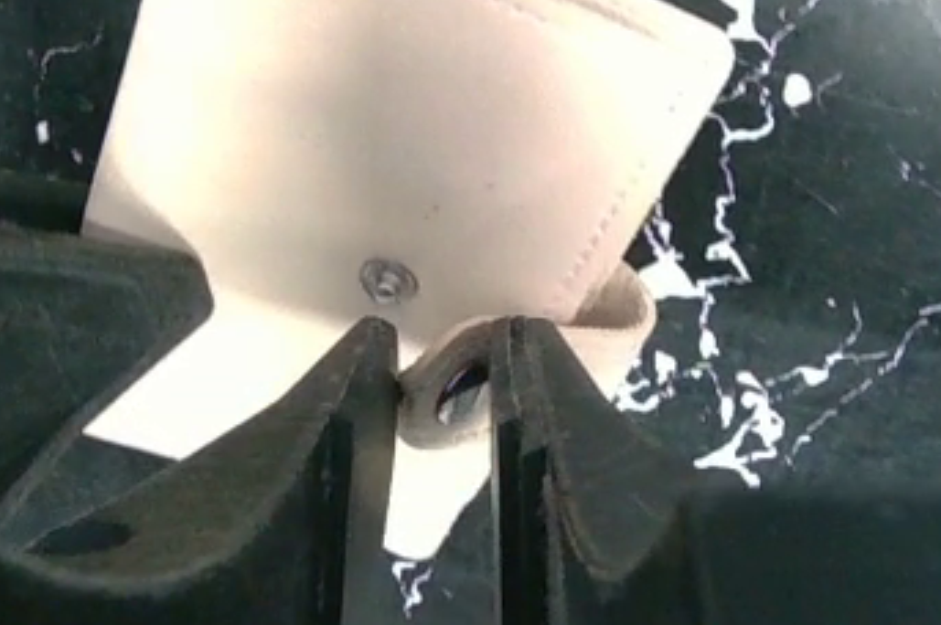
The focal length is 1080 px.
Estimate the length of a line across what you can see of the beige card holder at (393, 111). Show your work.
True size ≈ 8.5 cm
Edge pixels: (117, 104), (651, 312)
Size in pixels = sqrt((651 - 117)^2 + (312 - 104)^2) = 573 px
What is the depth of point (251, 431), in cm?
9.8
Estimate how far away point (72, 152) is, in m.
0.179
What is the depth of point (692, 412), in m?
0.186
